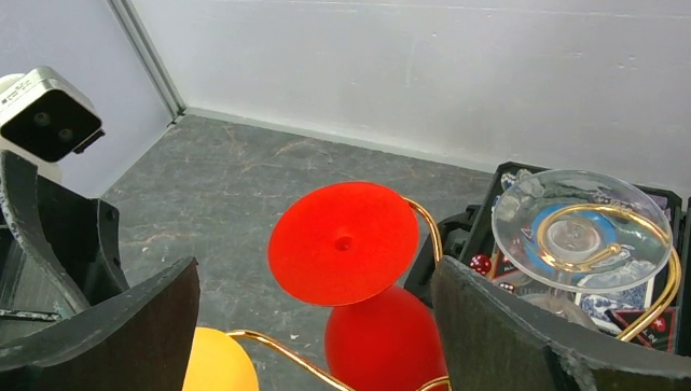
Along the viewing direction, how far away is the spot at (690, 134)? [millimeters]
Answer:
571 mm
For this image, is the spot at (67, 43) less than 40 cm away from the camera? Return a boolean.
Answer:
False
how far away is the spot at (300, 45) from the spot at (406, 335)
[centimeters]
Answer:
58.0 cm
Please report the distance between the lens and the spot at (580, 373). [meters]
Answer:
0.066 m
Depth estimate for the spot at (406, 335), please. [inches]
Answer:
11.3 in
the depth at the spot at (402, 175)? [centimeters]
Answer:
74.1 cm
